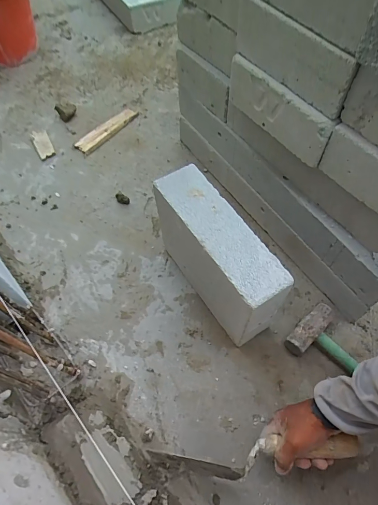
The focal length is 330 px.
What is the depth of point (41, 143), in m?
0.80
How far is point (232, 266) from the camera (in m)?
0.52
